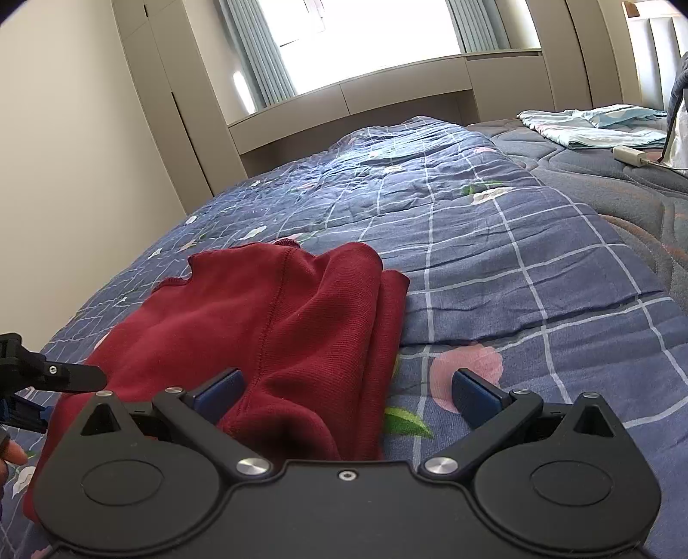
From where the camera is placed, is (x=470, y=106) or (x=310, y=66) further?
(x=310, y=66)

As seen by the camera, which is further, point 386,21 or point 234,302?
point 386,21

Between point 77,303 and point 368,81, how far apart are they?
6.005 ft

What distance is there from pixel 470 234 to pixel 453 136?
0.48 m

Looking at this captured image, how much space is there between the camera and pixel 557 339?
0.458ft

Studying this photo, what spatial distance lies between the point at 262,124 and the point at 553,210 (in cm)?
179.1

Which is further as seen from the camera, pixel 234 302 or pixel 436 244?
pixel 436 244

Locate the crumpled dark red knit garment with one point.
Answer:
(267,327)

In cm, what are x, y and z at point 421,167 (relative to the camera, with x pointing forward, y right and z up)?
(50.1, 12.3, 21.7)

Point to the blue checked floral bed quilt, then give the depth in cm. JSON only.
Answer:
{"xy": [516, 267], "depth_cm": 19.6}

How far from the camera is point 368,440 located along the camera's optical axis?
0.11 metres

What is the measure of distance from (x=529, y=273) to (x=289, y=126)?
176.8 cm

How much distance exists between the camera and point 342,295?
15.0 centimetres

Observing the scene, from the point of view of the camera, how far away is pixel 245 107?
72.25 inches

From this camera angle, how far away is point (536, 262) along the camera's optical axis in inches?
7.56

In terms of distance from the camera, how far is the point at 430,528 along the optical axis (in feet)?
0.13

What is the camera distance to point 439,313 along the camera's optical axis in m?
0.19

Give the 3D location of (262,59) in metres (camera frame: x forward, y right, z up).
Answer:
(1.709, -0.590, 1.621)

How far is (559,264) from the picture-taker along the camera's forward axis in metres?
0.18
